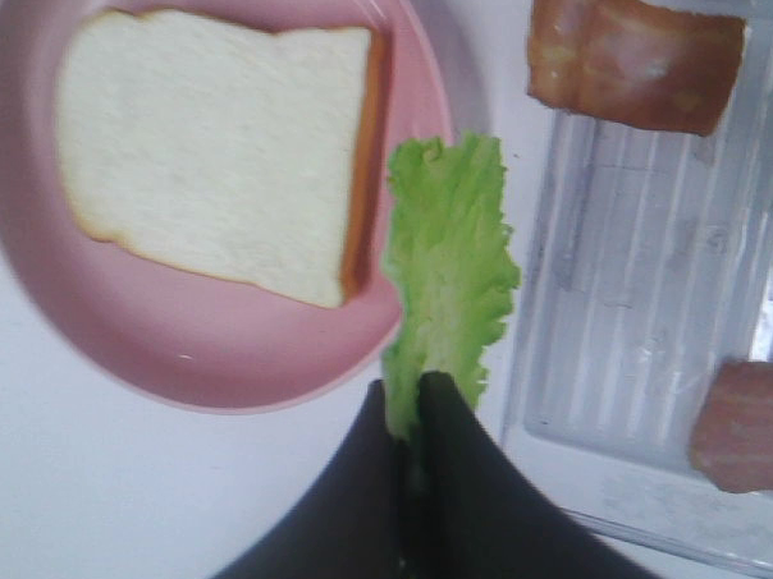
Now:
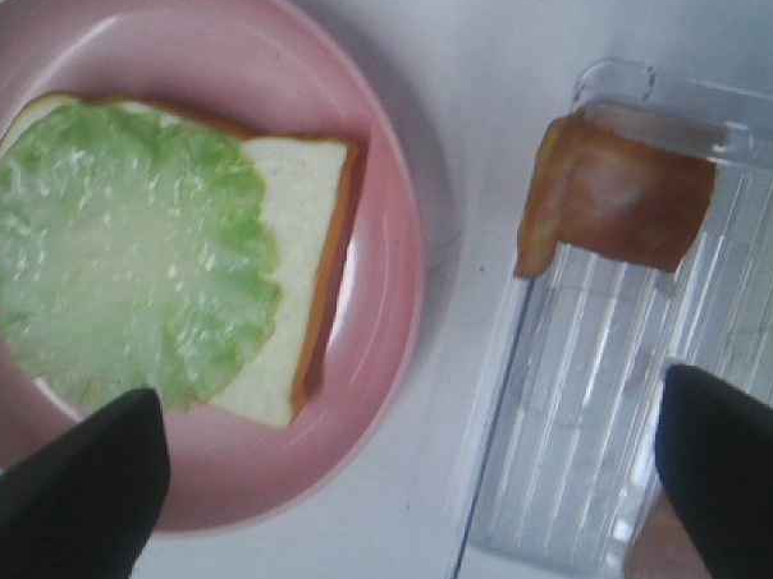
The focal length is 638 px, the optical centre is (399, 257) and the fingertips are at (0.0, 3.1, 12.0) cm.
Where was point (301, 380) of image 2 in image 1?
[349, 267]
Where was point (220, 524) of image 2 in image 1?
[259, 404]
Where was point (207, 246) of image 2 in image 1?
[249, 137]
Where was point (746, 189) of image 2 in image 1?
out of view
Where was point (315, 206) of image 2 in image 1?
[345, 92]
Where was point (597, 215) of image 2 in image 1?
[626, 87]
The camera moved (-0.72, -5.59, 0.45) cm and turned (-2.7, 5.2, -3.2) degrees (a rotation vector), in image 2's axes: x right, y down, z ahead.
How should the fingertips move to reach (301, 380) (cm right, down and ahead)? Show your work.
In image 1: (349, 267)
Lens distortion: small
With the camera's turn undone = (349, 267) rotated by (2.7, -5.2, 3.2) degrees = (290, 232)
Parallax in y = 232 − 380 = -148 px
Pixels from centre = 232 − 257 = -25 px
Depth = (focal length × move down − pixels from centre × move ahead) ÷ parallax = (638 × (-5.59) − (-25) × 0.45) ÷ (-148) = (-3566.42 − (-11.25)) ÷ (-148) = -3555.17 ÷ (-148) = 24.0 cm
Right of the camera = (x − centre x) × depth ÷ focal length = (301 − 399) × 24.0 ÷ 638 = -3.7 cm
Down from the camera = (y − centre y) × depth ÷ focal length = (380 − 257) × 24.0 ÷ 638 = 4.6 cm
From the fingertips = (right, down, depth) − fingertips = (-3.7, 4.6, 24.0) − (0.0, 3.1, 12.0) = (-3.7, 1.5, 12.0) cm
Between the fingers? no
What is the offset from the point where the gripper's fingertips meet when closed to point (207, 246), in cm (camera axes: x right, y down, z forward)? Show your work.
In image 1: (249, 137)
Lens distortion: small
With the camera's turn undone = (249, 137) rotated by (2.7, -5.2, 3.2) degrees = (193, 92)
Parallax in y = 92 − 246 = -154 px
Pixels from centre = 92 − 257 = -165 px
Depth = (focal length × move down − pixels from centre × move ahead) ÷ parallax = (638 × (-5.59) − (-165) × 0.45) ÷ (-154) = (-3566.42 − (-74.25)) ÷ (-154) = -3492.17 ÷ (-154) = 22.7 cm
Right of the camera = (x − centre x) × depth ÷ focal length = (207 − 399) × 22.7 ÷ 638 = -6.8 cm
Down from the camera = (y − centre y) × depth ÷ focal length = (246 − 257) × 22.7 ÷ 638 = -0.4 cm
From the fingertips = (right, down, depth) − fingertips = (-6.8, -0.4, 22.7) − (0.0, 3.1, 12.0) = (-6.8, -3.5, 10.7) cm
Between the fingers? no
